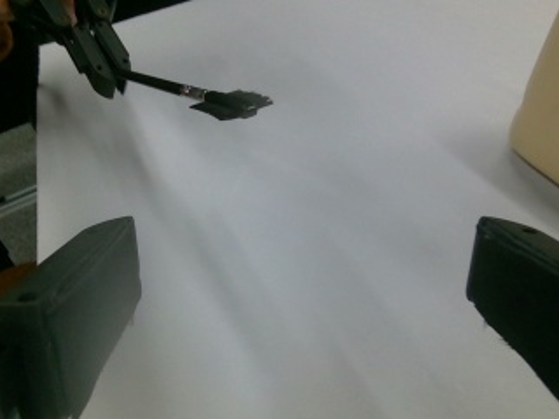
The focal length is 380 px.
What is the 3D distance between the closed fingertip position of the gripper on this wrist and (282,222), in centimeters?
12.7

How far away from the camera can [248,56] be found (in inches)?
14.84

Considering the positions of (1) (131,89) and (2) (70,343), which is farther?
(1) (131,89)

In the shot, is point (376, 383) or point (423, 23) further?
point (423, 23)

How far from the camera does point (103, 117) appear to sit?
1.118 ft

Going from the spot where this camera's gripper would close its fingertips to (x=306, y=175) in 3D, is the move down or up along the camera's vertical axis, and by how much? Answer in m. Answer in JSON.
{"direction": "up", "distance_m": 0.032}

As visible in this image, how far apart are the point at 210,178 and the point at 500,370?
20.4 cm

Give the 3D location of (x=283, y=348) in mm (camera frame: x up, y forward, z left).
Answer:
(-70, 189, -2)

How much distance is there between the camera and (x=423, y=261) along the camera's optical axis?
21.0 cm

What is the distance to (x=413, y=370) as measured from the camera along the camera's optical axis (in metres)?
0.175

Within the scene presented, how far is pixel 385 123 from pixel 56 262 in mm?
259

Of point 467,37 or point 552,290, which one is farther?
point 467,37

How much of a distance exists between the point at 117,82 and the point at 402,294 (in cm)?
20.8

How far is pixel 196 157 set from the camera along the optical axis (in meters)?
0.290

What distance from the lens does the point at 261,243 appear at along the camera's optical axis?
232 millimetres

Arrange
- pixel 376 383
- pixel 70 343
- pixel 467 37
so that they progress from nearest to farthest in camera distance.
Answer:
pixel 70 343
pixel 376 383
pixel 467 37

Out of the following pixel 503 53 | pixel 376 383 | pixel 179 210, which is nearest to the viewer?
pixel 376 383

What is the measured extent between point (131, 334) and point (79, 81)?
0.307 metres

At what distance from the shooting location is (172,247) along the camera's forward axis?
238mm

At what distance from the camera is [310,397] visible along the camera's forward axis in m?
0.173

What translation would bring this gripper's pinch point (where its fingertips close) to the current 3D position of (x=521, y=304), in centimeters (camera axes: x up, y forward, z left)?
(-1.2, -3.3, -4.5)

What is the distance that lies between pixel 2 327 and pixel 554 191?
0.268 metres

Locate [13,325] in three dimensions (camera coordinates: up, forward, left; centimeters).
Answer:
(-1.8, 5.6, 4.0)

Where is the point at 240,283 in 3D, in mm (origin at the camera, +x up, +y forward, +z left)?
(-42, 215, 23)

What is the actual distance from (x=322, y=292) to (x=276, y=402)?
0.060 m

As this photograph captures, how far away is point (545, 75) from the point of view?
203mm

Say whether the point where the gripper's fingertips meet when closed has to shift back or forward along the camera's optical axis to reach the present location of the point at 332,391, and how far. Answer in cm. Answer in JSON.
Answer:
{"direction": "forward", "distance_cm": 6.1}
